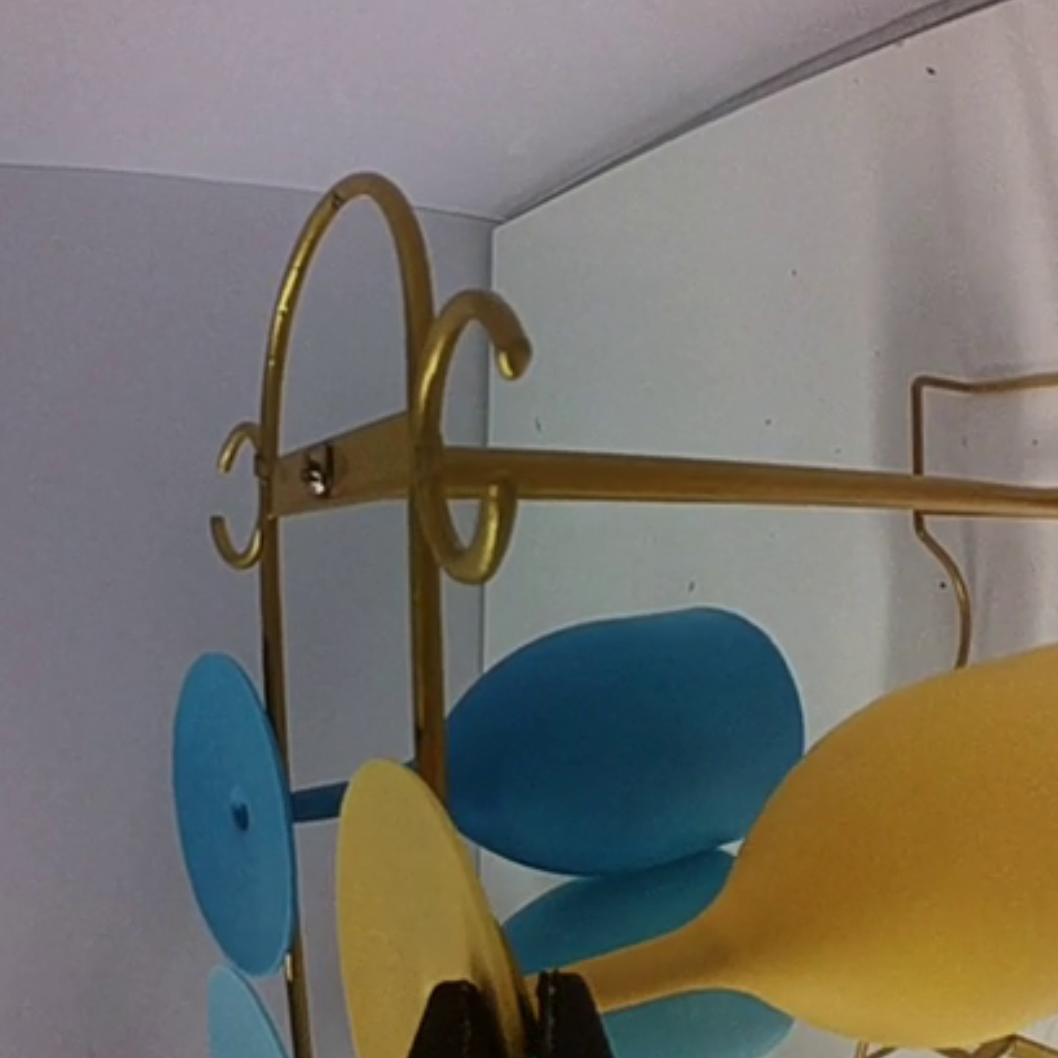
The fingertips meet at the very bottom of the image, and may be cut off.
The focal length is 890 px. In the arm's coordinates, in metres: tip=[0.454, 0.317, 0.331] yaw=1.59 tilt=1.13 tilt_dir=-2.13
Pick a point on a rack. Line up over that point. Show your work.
Rack: at (386, 461)
Where the gripper would land: (874, 907)
Error right in the picture ~ -0.047 m
Error up in the picture ~ 0.072 m
Picture right, in the arm's axes = (cos(yaw), sin(yaw)) = (cos(1.59), sin(1.59)) = (-0.019, 1.000)
Picture up, in the arm's axes = (-sin(yaw), cos(yaw)) = (-1.000, -0.019)
Move = error right * picture right + error up * picture up = -0.047 * (-0.019, 1.000) + 0.072 * (-1.000, -0.019) = (-0.071, -0.048) m
Target = tip + move = (0.454, 0.317) + (-0.071, -0.048) = (0.383, 0.269) m
Distance to move = sqrt((-0.071)**2 + (-0.048)**2) = 0.086 m
Lined up to begin with (within 0.02 m)? 0.086 >= 0.02, so no
